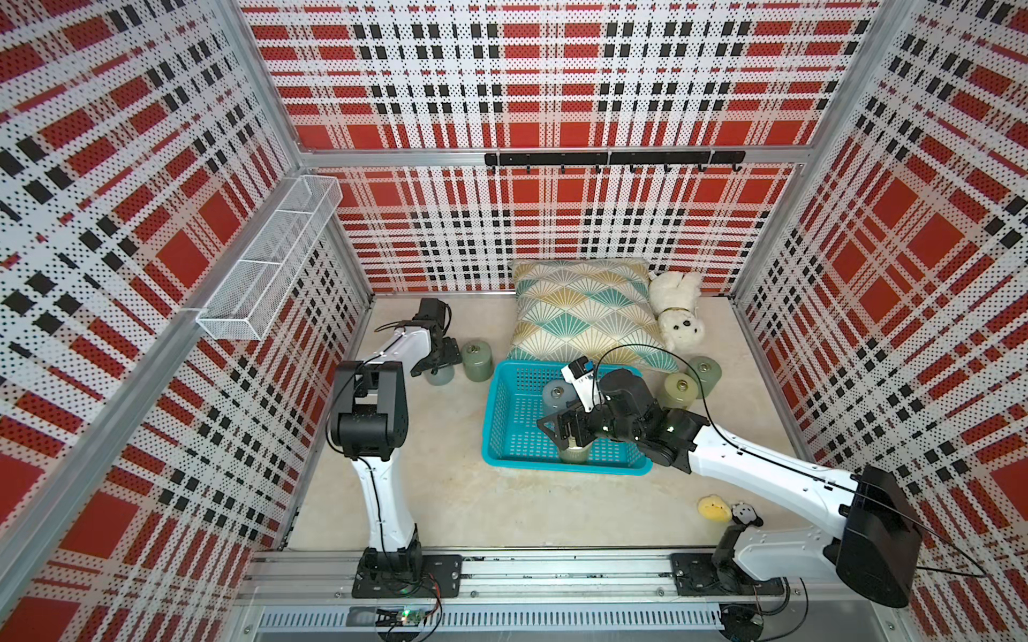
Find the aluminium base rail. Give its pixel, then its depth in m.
(485, 573), 0.768 m
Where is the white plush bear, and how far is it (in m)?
(674, 298), 1.103 m
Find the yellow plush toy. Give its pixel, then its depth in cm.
(712, 506), 81.1 cm
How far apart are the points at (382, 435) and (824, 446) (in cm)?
97.2
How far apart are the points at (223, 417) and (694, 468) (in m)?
0.803
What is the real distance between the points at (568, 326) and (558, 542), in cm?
47.1
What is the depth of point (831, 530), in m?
0.439
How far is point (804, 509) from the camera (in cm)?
45.7
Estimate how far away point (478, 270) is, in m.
1.246
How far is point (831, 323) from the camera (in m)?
0.892
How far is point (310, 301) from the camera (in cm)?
99.0
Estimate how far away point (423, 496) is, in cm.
85.6
